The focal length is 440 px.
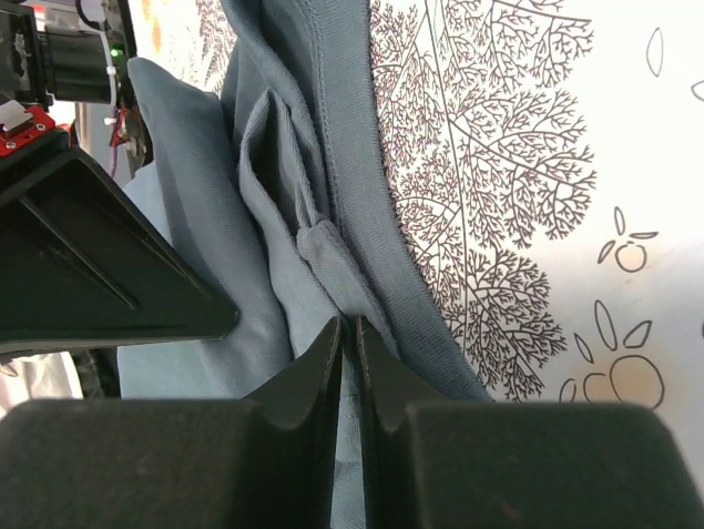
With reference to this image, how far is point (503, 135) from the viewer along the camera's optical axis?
100 millimetres

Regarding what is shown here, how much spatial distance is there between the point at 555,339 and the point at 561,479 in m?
0.07

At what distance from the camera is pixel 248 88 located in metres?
0.17

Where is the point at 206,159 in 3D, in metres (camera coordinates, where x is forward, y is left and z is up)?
(0.174, 0.058, 0.042)

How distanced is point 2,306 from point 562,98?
155mm

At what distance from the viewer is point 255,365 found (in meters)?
0.17

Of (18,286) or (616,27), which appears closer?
(616,27)

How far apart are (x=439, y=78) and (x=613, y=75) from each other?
1.74 inches

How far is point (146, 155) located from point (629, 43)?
39.9 cm

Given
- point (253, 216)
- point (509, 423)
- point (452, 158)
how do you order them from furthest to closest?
1. point (253, 216)
2. point (452, 158)
3. point (509, 423)

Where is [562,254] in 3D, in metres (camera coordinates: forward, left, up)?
(0.092, -0.045, 0.002)

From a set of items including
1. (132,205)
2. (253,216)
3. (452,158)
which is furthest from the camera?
(253,216)

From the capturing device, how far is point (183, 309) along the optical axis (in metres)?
0.16

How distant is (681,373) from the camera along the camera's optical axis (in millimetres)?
77

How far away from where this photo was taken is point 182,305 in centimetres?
15.7

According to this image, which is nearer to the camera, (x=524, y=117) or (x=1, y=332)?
(x=524, y=117)

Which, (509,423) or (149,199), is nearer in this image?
(509,423)

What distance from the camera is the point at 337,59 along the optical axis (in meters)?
0.14

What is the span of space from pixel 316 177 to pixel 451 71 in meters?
0.06

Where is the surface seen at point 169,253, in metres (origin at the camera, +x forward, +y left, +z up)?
(0.157, 0.066, 0.004)

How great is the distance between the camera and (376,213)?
5.36 inches

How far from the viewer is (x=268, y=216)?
16.1cm

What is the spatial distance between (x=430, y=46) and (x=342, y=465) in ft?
0.44
